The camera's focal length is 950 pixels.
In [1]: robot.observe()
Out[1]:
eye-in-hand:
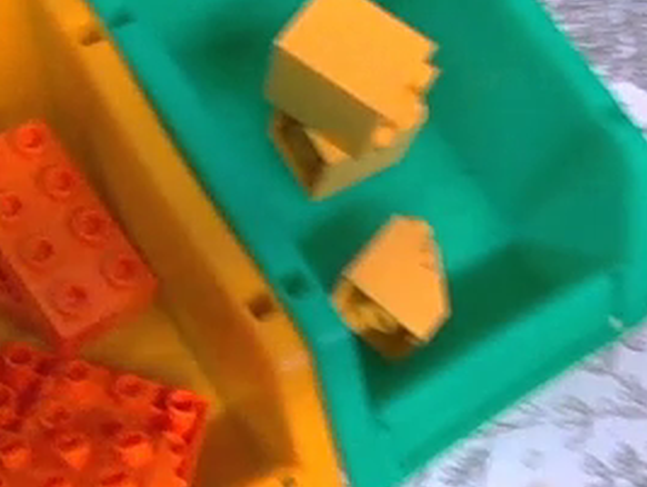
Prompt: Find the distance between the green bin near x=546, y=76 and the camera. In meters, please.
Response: About 0.28 m.

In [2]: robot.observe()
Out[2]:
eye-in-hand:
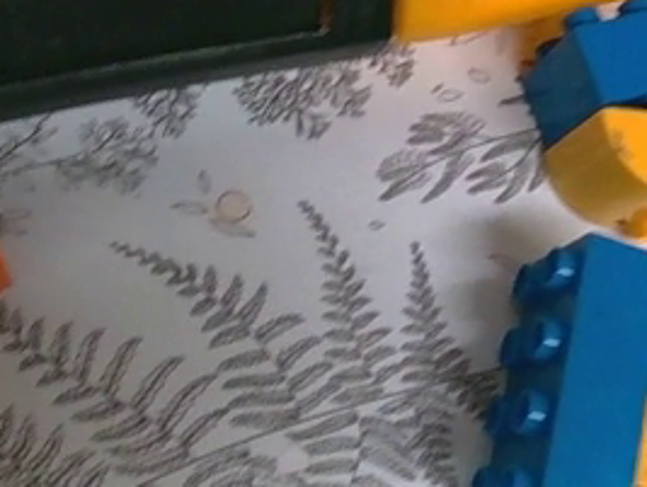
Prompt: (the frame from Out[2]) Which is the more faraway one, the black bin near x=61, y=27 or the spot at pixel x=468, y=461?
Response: The spot at pixel x=468, y=461 is deeper.

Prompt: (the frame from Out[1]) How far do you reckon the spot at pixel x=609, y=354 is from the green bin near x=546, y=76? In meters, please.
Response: It comes to 0.11 m.

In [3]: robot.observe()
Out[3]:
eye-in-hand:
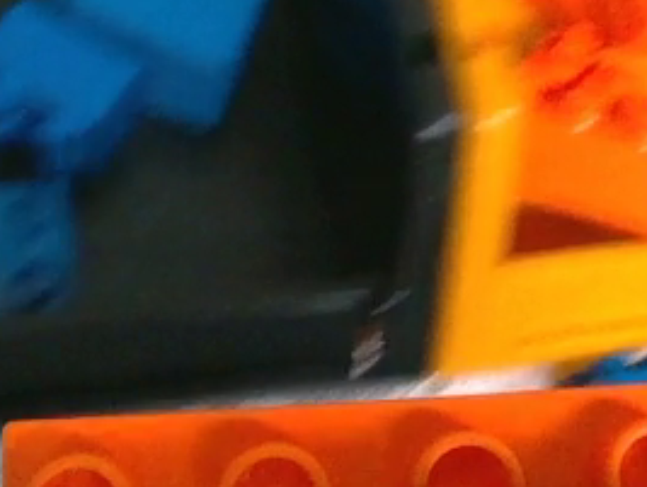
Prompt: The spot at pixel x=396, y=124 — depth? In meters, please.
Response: Estimated at 0.19 m.

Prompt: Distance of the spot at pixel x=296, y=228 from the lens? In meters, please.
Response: It's roughly 0.25 m from the lens.

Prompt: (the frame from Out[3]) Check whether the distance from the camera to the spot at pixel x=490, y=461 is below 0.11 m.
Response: Yes

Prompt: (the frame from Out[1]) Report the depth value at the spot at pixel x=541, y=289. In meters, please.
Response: The depth is 0.33 m.

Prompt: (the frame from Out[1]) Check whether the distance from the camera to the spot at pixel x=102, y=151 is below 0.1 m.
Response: No

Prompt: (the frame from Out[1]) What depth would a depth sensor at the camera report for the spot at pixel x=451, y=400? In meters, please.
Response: About 0.27 m.

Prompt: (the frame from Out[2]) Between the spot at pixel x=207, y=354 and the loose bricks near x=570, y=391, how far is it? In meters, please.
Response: Roughly 0.08 m.

